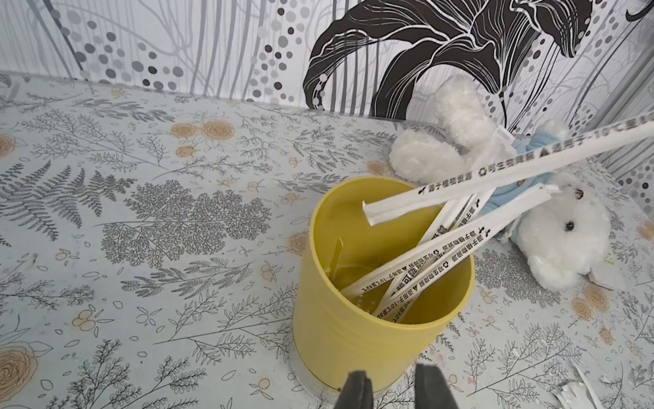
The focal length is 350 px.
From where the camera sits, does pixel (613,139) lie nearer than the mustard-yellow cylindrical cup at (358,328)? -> Yes
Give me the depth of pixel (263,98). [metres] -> 0.591 metres
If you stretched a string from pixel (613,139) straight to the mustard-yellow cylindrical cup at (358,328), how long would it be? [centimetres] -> 15.9 centimetres
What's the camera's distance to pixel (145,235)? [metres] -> 0.386 metres
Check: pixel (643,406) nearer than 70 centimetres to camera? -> Yes
